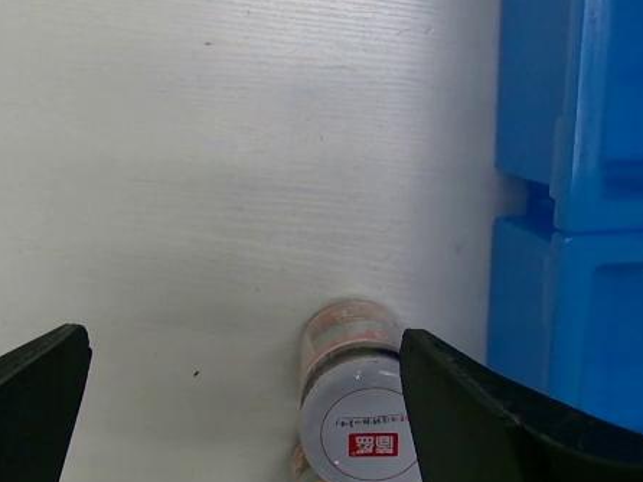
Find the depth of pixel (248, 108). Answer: 29.8 centimeters.
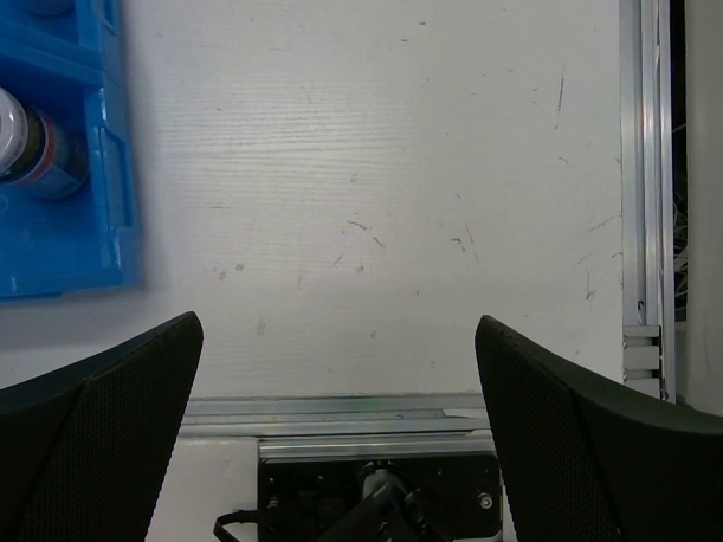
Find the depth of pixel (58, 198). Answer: 35.8 centimeters.
